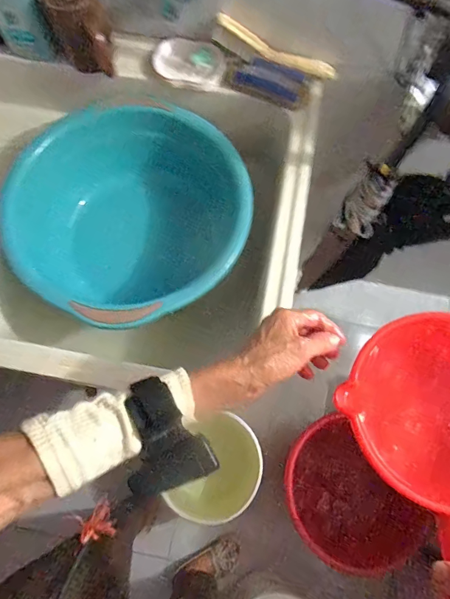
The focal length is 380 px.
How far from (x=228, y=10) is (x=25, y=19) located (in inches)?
13.06

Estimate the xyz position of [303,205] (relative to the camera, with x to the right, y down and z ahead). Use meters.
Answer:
(0.116, -0.140, 0.566)

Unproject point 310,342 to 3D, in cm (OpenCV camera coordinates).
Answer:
(7.8, 3.9, 35.0)

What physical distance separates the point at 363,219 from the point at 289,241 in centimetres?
20.4

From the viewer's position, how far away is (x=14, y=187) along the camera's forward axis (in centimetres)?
63.0

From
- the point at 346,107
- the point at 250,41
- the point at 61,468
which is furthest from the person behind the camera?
the point at 346,107

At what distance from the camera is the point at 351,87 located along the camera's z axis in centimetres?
67.7

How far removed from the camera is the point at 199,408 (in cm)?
33.7

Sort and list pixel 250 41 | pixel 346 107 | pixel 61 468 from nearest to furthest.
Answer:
pixel 61 468 → pixel 250 41 → pixel 346 107

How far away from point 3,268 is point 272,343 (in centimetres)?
46.5

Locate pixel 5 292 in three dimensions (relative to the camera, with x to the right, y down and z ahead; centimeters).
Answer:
(-33.5, -1.1, 58.4)

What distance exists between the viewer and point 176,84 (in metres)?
0.641

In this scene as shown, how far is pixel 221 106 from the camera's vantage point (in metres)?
0.830

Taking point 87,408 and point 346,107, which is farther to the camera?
point 346,107

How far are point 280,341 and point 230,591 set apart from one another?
3.294 ft

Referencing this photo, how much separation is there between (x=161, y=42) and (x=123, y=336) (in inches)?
19.77

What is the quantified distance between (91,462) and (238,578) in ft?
3.199

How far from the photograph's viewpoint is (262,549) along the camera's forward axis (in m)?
1.055

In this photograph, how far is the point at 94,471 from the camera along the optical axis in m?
0.308

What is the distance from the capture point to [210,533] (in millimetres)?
1090

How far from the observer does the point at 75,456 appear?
0.288 m

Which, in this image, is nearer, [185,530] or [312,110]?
[312,110]

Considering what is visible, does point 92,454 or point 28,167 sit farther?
point 28,167
